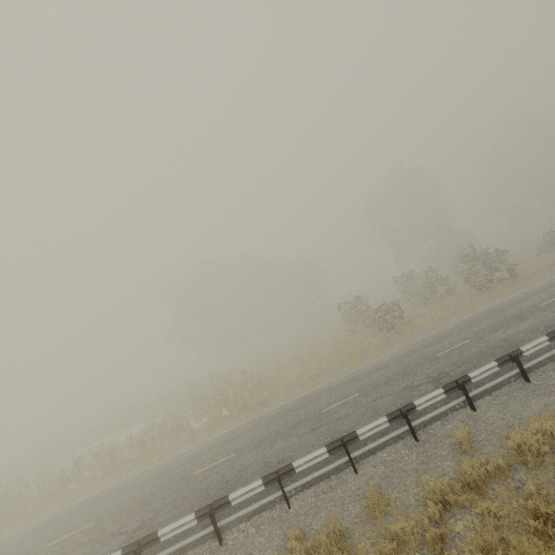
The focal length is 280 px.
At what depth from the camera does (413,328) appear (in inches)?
808

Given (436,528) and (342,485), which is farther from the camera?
(342,485)

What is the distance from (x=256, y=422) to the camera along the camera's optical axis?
14.2 meters

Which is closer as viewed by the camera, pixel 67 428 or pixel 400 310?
pixel 400 310

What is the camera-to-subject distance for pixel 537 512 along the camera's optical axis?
4969 mm

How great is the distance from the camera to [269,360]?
99.2ft

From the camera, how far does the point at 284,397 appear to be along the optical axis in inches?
665

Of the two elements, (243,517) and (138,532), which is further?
(138,532)

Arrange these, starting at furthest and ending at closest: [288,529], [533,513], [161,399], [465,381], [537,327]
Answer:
[161,399] > [537,327] > [465,381] > [288,529] > [533,513]

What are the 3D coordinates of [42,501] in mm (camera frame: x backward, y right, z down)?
(-15828, -13429, 12786)

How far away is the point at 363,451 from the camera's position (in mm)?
8414

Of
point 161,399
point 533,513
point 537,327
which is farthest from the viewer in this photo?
point 161,399

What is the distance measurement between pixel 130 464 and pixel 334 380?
13.0 meters

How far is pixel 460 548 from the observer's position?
4.96m

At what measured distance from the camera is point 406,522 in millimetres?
5797

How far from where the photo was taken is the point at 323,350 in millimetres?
23625

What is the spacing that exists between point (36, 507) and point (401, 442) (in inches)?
775

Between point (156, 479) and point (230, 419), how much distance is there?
5.42 metres

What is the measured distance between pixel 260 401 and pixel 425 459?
11.7 metres

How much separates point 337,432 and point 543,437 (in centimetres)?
582

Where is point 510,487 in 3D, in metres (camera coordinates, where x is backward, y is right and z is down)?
(-5.57, 4.67, 4.22)
